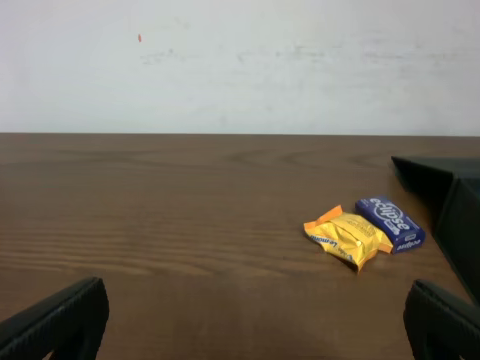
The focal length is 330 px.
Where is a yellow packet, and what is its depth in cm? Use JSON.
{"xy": [345, 234], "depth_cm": 33.1}
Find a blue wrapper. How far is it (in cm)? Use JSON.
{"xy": [376, 208], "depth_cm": 37.1}
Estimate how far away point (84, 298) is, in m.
0.084
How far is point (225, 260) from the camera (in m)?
0.336
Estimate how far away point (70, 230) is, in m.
0.374
